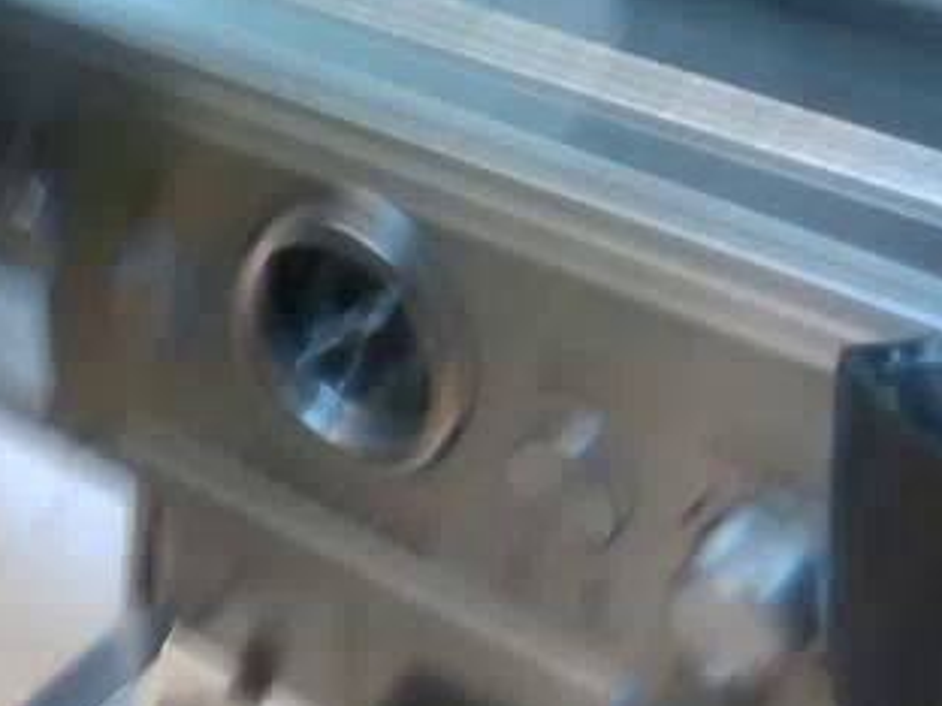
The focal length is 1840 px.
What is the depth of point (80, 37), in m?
0.313
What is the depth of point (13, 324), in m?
0.357
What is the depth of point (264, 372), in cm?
31.6
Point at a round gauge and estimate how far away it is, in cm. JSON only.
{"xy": [339, 330], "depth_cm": 29.9}
